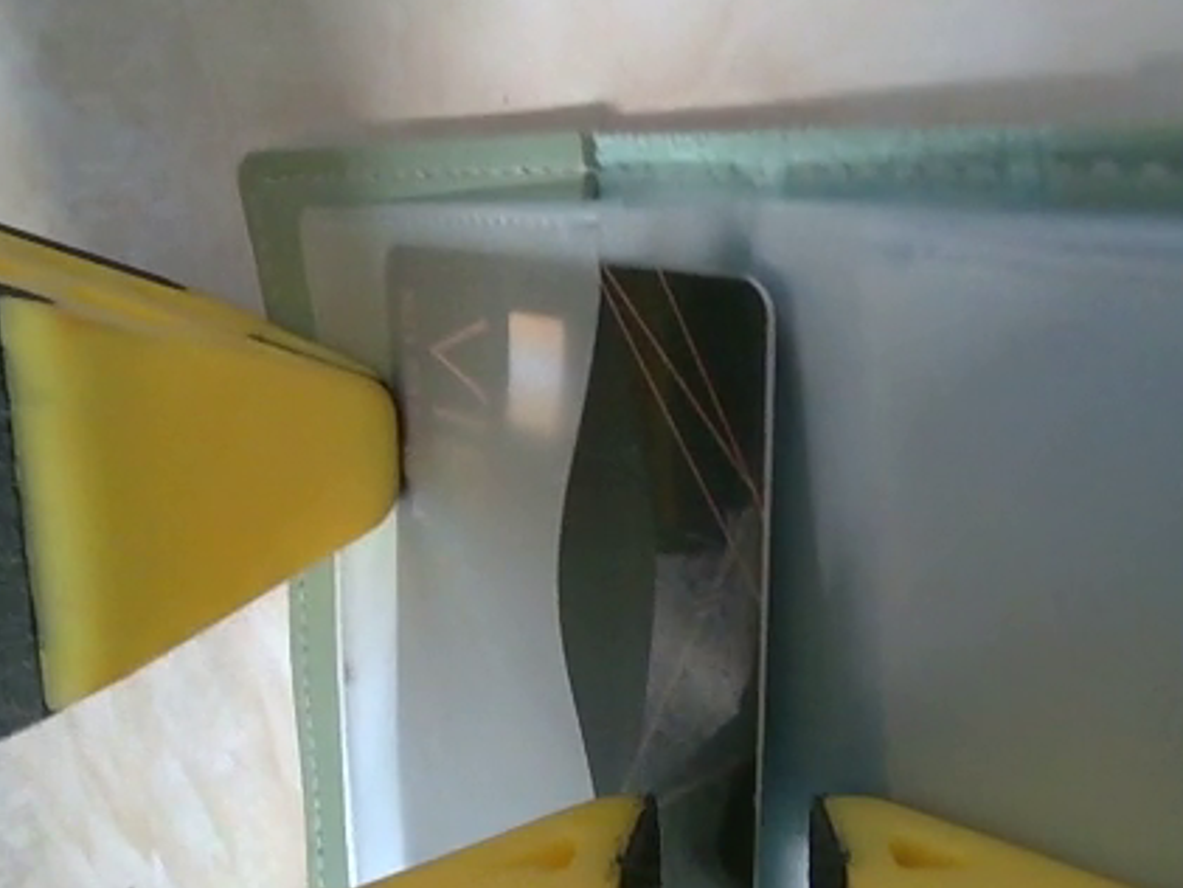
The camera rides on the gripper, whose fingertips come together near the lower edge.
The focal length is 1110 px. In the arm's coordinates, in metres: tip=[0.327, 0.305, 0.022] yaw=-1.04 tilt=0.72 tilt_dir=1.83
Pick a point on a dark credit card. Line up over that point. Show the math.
Dark credit card: pixel (689, 479)
Where the gripper would land: (770, 827)
Offset right in the picture ≈ -0.011 m
Offset up in the picture ≈ 0.029 m
Picture right, in the arm's axes = (cos(yaw), sin(yaw)) = (cos(-1.04), sin(-1.04)) = (0.506, -0.862)
Picture up, in the arm's axes = (-sin(yaw), cos(yaw)) = (0.862, 0.506)
Move = offset right * picture right + offset up * picture up = -0.011 * (0.506, -0.862) + 0.029 * (0.862, 0.506) = (0.019, 0.024) m
Target = tip + move = (0.327, 0.305) + (0.019, 0.024) = (0.346, 0.329) m
Distance to move = sqrt(0.019^2 + 0.024^2) = 0.031 m
Lined up already (within 0.02 m)? 0.031 >= 0.02, so no
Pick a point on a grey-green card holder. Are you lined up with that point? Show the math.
Grey-green card holder: pixel (816, 170)
Where the gripper would land: (770, 827)
Offset right in the picture ≈ 0.000 m
Offset up in the picture ≈ 0.056 m
Picture right, in the arm's axes = (cos(yaw), sin(yaw)) = (cos(-1.04), sin(-1.04)) = (0.506, -0.862)
Picture up, in the arm's axes = (-sin(yaw), cos(yaw)) = (0.862, 0.506)
Move = offset right * picture right + offset up * picture up = 0.000 * (0.506, -0.862) + 0.056 * (0.862, 0.506) = (0.048, 0.028) m
Target = tip + move = (0.327, 0.305) + (0.048, 0.028) = (0.375, 0.333) m
Distance to move = sqrt(0.048^2 + 0.028^2) = 0.056 m
Lined up (within 0.02 m)? 0.056 >= 0.02, so no
